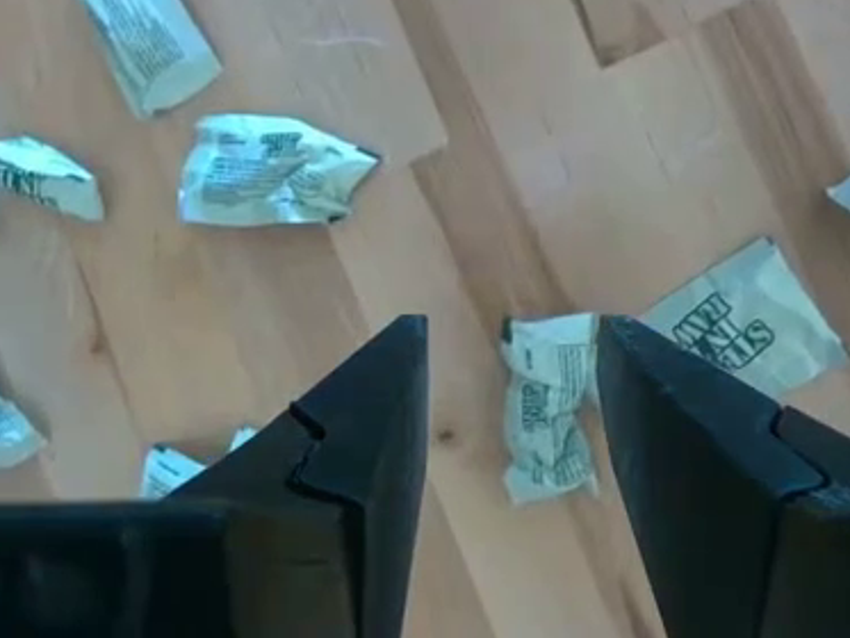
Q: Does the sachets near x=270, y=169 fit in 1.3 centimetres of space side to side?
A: no
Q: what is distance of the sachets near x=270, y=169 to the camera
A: 20.7 centimetres
